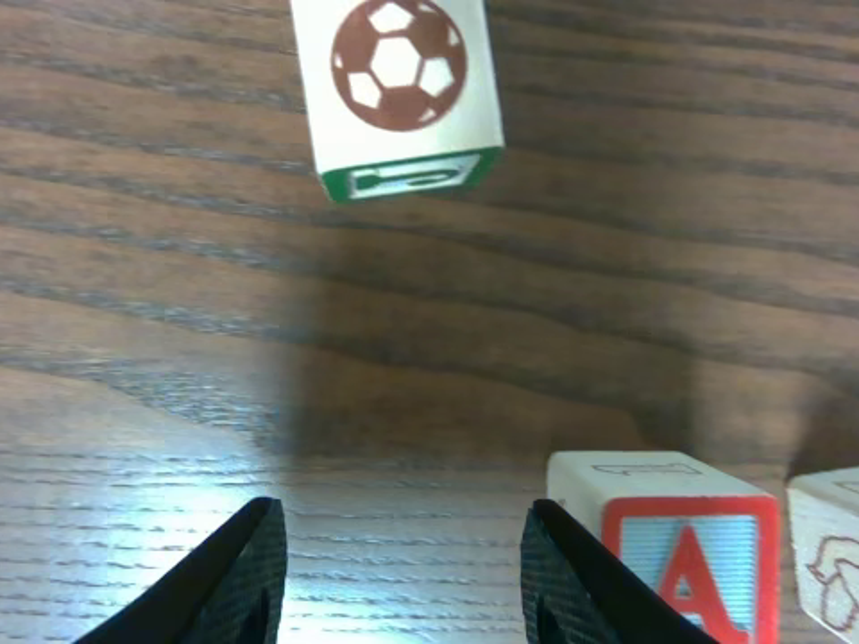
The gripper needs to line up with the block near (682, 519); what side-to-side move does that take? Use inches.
1.8 right
